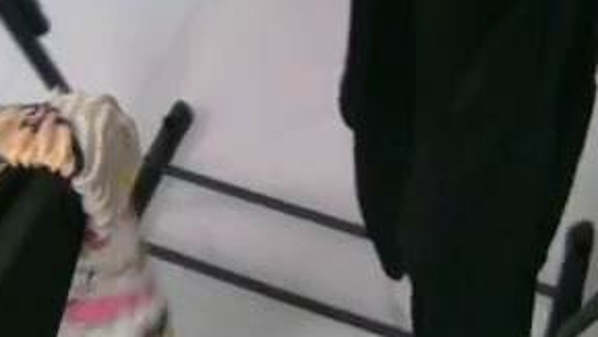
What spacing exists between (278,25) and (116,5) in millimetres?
346

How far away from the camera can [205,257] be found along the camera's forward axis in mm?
1121

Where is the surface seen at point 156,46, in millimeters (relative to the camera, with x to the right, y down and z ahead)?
(-285, -245, 1332)

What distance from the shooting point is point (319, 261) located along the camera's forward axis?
110.4 cm

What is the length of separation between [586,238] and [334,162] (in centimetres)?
43.5

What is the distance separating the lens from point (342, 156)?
1190 millimetres

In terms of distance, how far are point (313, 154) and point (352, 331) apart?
1.058ft

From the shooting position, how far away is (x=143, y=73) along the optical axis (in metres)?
1.30

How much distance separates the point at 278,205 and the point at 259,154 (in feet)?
0.36

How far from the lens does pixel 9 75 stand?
52.03 inches

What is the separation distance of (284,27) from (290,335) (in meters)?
0.61

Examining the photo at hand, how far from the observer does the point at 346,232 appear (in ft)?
3.67

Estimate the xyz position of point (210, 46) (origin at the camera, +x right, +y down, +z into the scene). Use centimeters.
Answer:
(-17.6, -24.4, 132.4)

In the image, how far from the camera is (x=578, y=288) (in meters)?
1.04

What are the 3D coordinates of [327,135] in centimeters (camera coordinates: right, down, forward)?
(5.2, -6.2, 121.3)

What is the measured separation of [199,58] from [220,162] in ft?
0.77

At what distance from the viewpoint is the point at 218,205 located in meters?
1.16

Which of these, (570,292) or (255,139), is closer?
(570,292)

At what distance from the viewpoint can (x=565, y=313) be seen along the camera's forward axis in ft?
3.35
